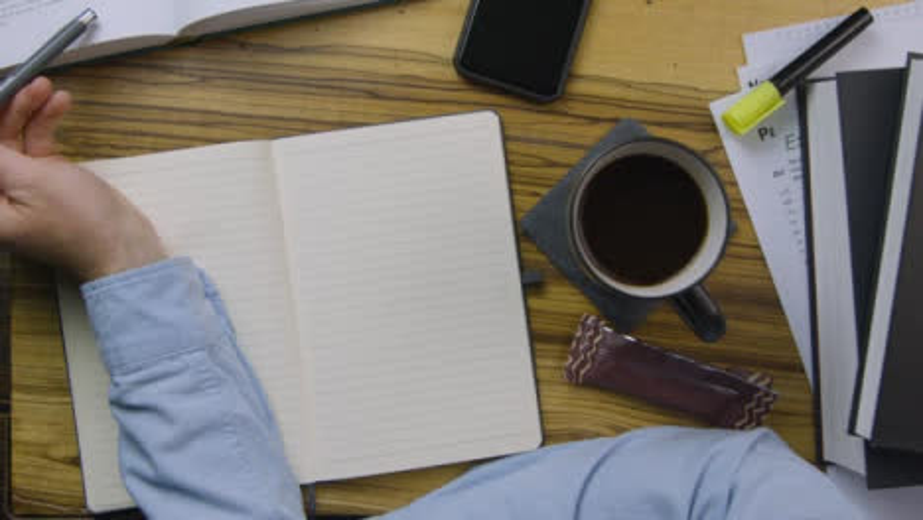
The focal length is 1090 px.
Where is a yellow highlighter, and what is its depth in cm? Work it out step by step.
Location: (793, 75)
Edge pixels: (728, 127), (870, 12)
Size in pixels = sqrt((870 - 728)^2 + (127 - 12)^2) = 183 px
True size ≈ 11.4 cm
Distance = focal length * true size / size in pixels = 1090 * 11.4 / 183 = 67.9 cm
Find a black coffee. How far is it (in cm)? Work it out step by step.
Location: (643, 219)
Edge pixels: (638, 284), (649, 156)
Size in pixels = sqrt((649 - 638)^2 + (284 - 156)^2) = 128 px
True size ≈ 7.3 cm
Distance = focal length * true size / size in pixels = 1090 * 7.3 / 128 = 62.2 cm
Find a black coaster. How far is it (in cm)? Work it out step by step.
Location: (559, 245)
Edge pixels: (572, 168), (620, 331)
Size in pixels = sqrt((620 - 572)^2 + (331 - 168)^2) = 170 px
True size ≈ 10.7 cm
Distance = focal length * true size / size in pixels = 1090 * 10.7 / 170 = 68.6 cm
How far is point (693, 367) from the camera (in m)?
0.676
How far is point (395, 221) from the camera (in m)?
0.683
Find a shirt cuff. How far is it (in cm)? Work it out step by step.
Location: (150, 314)
Edge pixels: (93, 324), (212, 306)
Size in pixels = sqrt((212 - 93)^2 + (324 - 306)^2) = 120 px
True size ≈ 7.1 cm
Distance = focal length * true size / size in pixels = 1090 * 7.1 / 120 = 64.5 cm
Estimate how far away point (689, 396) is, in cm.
68.0
